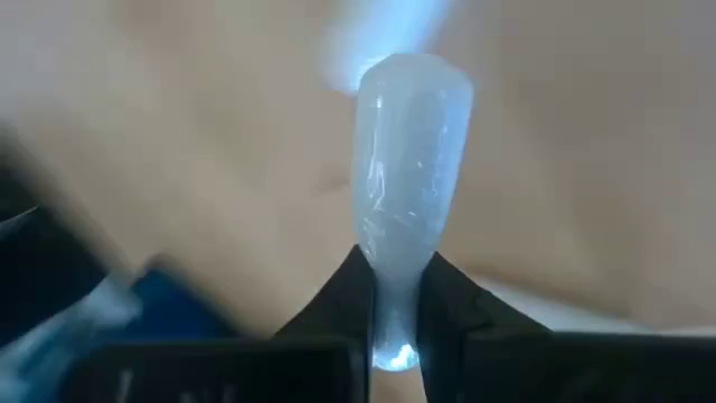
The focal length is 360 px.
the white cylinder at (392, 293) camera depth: 0.089 m
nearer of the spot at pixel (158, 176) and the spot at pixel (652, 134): the spot at pixel (652, 134)
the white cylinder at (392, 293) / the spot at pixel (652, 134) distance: 0.099 m
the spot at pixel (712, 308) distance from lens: 0.135 m
